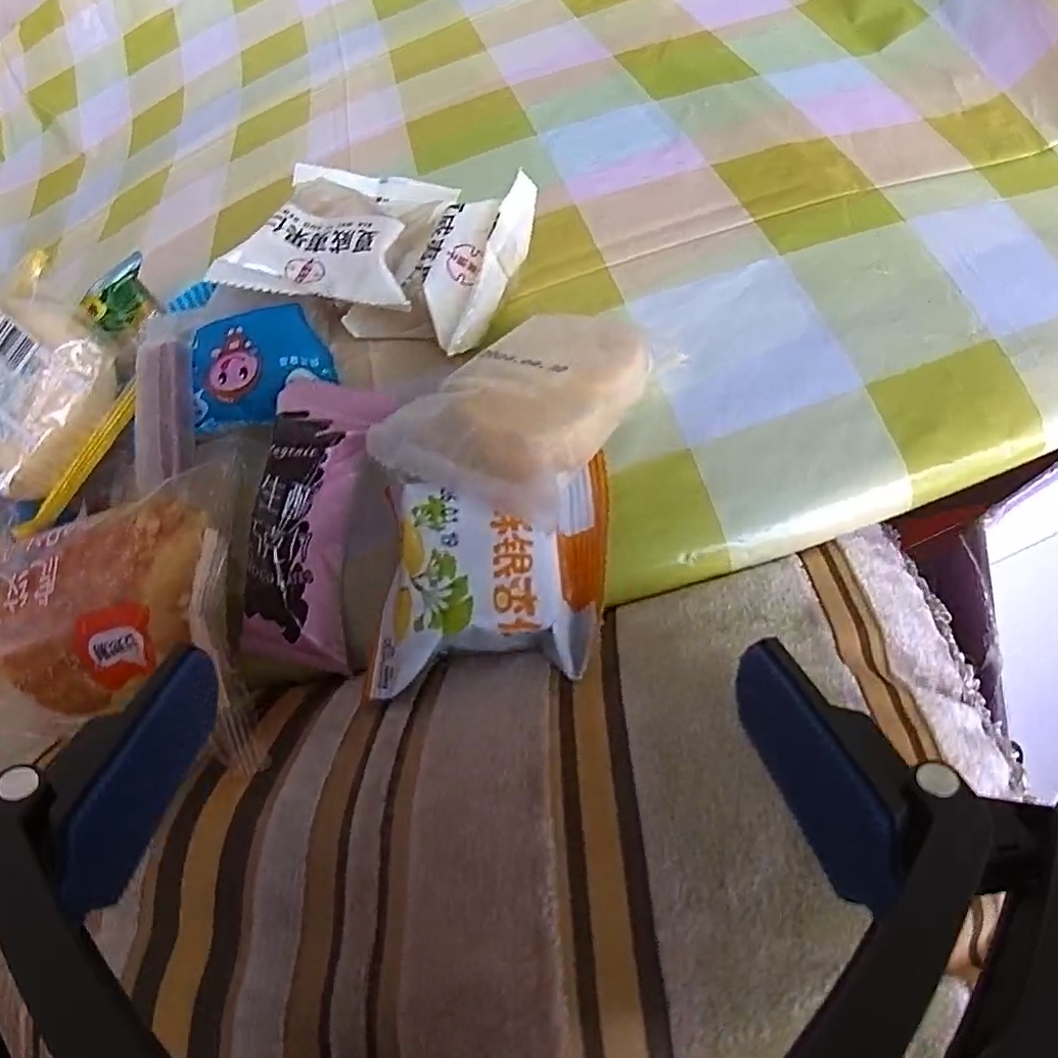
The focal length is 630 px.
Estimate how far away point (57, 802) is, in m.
0.058
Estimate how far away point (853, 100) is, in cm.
20.6
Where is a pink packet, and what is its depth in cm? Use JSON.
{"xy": [306, 537], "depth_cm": 16.5}
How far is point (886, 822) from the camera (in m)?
0.056
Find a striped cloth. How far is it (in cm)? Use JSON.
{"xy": [459, 874], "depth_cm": 9.8}
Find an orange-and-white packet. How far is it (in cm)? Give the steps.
Pixel: (481, 588)
Edge pixels: (387, 592), (604, 573)
Span in the image = √((604 − 387)² + (592 − 573)²) = 218 px
True span ≈ 5.1 cm
Depth = focal length × true span ÷ span in the image = 630 × 5.1 ÷ 218 = 14.7 cm
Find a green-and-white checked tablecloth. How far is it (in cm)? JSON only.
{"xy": [737, 107], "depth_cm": 22.2}
